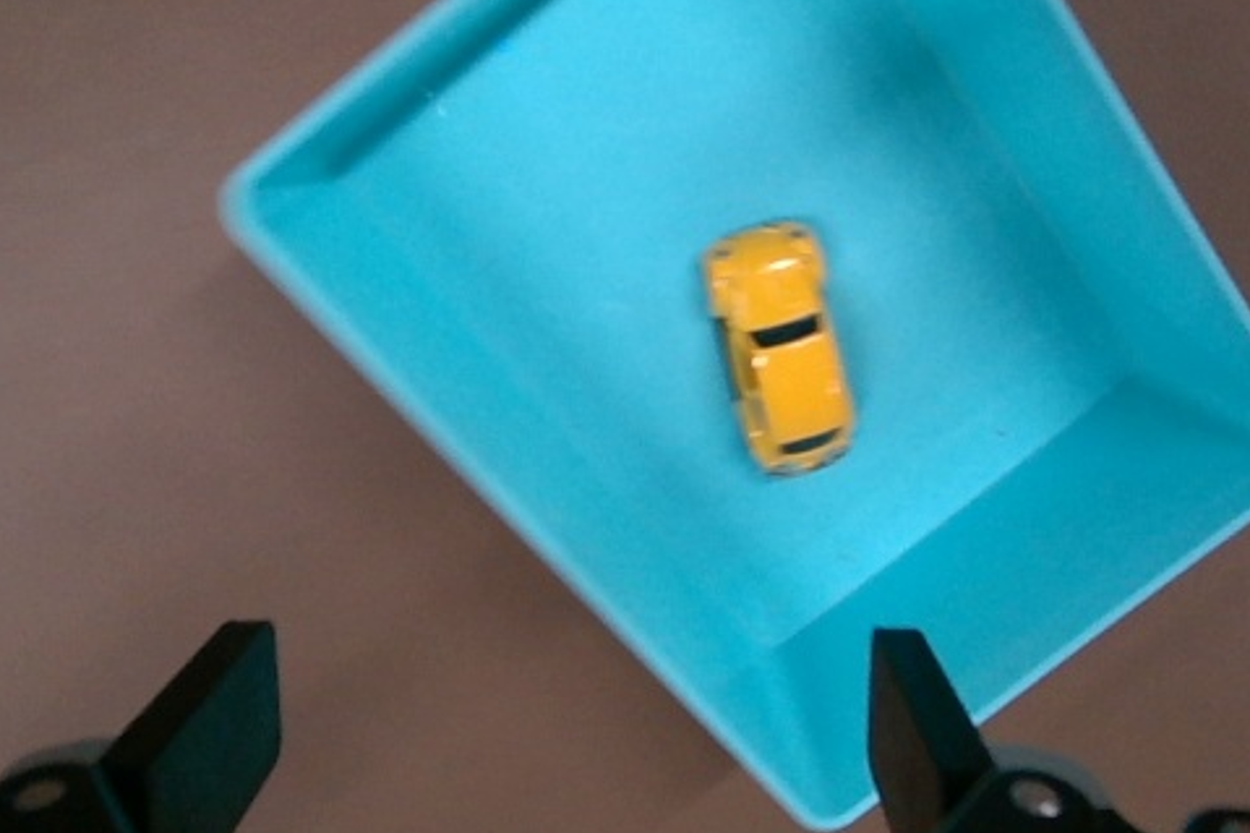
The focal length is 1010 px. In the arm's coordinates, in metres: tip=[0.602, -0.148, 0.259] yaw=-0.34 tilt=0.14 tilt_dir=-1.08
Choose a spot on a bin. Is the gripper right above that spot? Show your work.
Bin: at (465, 411)
Going straight down, the gripper lands at: (550, 295)
Gap right in the image ≈ -0.031 m
Gap up in the image ≈ -0.025 m
Image right, in the arm's axes = (cos(yaw), sin(yaw)) = (cos(-0.34), sin(-0.34)) = (0.943, -0.333)
Image up, in the arm's axes = (-sin(yaw), cos(yaw)) = (0.333, 0.943)
Move = gap right · image right + gap up · image up = -0.031 · (0.943, -0.333) + (-0.025) · (0.333, 0.943) = (-0.038, -0.013) m
Goal = tip + move = (0.602, -0.148) + (-0.038, -0.013) = (0.564, -0.161) m
Distance to move = √((-0.038)² + (-0.013)²) = 0.040 m
Lined up (within 0.02 m)? 0.040 ≥ 0.02, so no
